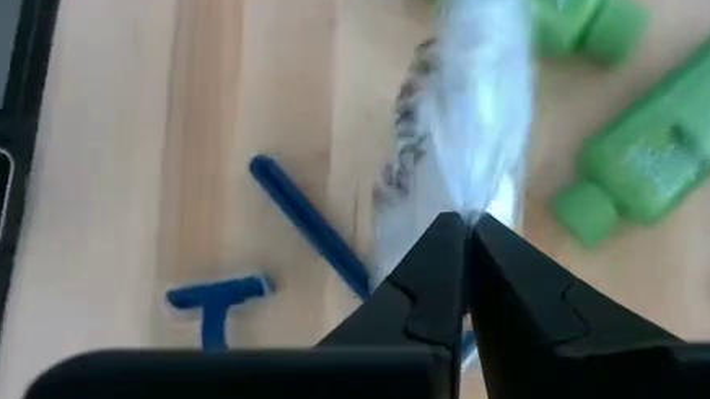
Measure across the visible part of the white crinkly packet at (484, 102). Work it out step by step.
True span ≈ 3.3 cm
Opposite edges: (401, 89), (533, 111)
Span in the image = sqrt((533 - 401)^2 + (111 - 89)^2) = 134 px
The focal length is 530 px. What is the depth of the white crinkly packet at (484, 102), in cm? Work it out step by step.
Depth = focal length * true span / span in the image = 530 * 3.3 / 134 = 13.1 cm
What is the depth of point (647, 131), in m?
0.175
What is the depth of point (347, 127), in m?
0.219
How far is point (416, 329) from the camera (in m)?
0.062
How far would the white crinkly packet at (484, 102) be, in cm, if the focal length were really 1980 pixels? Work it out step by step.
Depth = focal length * true span / span in the image = 1980 * 3.3 / 134 = 48.8 cm
